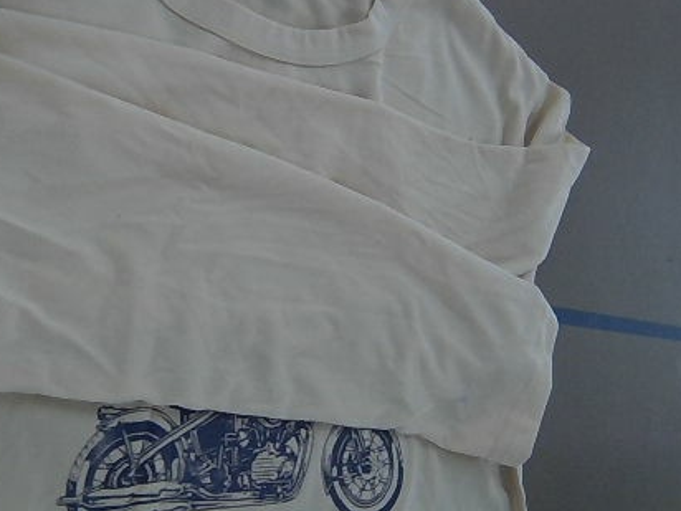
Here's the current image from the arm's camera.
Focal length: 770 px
what is distance of the shirt at (151, 154) to the camera
Estimated at 312 millimeters.
How far into the scene is the spot at (98, 139), counting from the camera?
298 millimeters or so.
what depth is the spot at (567, 85) at
I'd estimate 514 millimeters.
For this image, determine the depth of the spot at (564, 381).
Its depth is about 495 millimeters.
How far is the spot at (116, 151) from me, looking through this camera?
302 millimeters or so.
For the log: distance between the spot at (567, 85) and the shirt at (151, 154)?
My estimate is 311 millimeters.
So which is further, the spot at (96, 191) or the spot at (419, 359)?
The more distant is the spot at (419, 359).
